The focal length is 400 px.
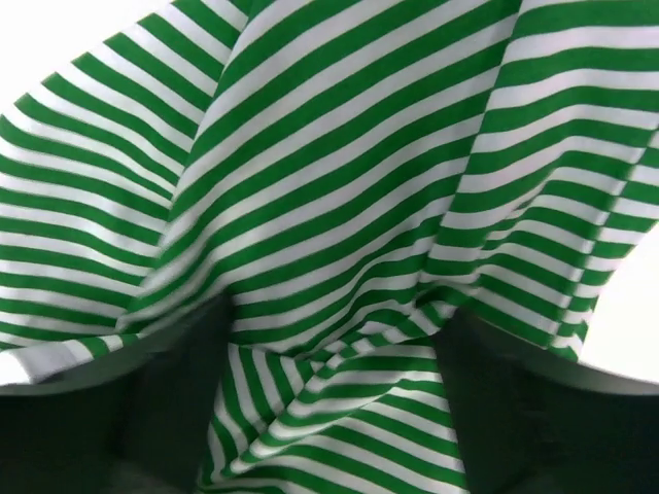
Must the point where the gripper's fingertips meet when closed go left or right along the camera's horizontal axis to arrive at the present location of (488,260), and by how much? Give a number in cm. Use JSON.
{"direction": "right", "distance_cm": 4.8}

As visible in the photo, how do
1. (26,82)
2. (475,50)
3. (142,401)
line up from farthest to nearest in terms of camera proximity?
(26,82) > (475,50) > (142,401)

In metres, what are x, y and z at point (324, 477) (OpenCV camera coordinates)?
(-0.003, 0.076, 0.135)

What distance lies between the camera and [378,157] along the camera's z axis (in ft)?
0.358

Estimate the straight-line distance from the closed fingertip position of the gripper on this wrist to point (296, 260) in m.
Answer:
0.037

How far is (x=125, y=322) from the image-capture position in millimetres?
122

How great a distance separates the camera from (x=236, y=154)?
105mm

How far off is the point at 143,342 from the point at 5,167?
70 millimetres

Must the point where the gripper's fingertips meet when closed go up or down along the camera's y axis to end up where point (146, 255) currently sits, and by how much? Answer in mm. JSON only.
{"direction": "up", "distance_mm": 18}

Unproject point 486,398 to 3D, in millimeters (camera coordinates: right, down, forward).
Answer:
(35, 34, 93)

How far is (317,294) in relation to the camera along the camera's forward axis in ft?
0.395

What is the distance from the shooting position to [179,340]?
10.0 centimetres

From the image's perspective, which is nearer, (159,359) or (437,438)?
(159,359)

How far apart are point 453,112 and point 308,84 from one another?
0.039m

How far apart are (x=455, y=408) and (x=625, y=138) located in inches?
3.41

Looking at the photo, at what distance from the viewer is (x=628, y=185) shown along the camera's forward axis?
0.109 m

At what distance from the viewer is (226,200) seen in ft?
0.358

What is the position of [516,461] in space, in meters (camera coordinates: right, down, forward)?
(0.036, 0.041, 0.078)

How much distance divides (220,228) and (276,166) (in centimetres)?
2.4

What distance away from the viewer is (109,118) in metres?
0.114

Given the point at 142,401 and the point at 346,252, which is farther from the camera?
the point at 346,252

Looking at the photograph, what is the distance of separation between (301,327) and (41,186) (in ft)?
0.286

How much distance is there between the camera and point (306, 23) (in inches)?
3.80

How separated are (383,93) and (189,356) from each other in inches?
3.33

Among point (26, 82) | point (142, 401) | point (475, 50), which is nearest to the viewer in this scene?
point (142, 401)

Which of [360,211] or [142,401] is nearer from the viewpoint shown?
[142,401]

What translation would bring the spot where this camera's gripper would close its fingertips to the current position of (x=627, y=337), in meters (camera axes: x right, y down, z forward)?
(0.116, 0.014, 0.005)
